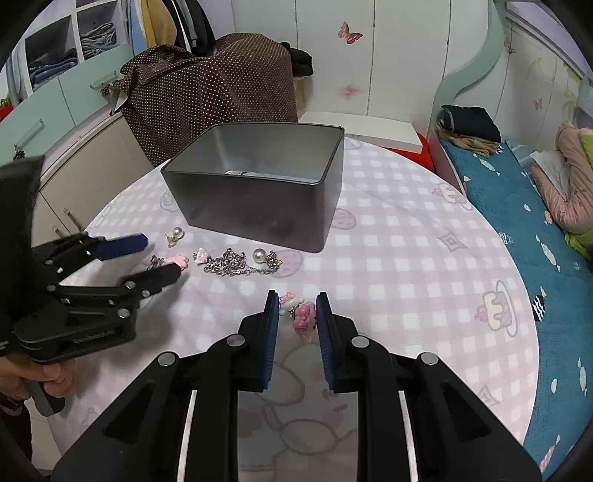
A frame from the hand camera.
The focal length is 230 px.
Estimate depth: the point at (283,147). 219mm
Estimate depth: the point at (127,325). 96mm
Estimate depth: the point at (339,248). 186mm
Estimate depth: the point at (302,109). 1146mm
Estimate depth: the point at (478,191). 630mm
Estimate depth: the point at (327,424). 104mm
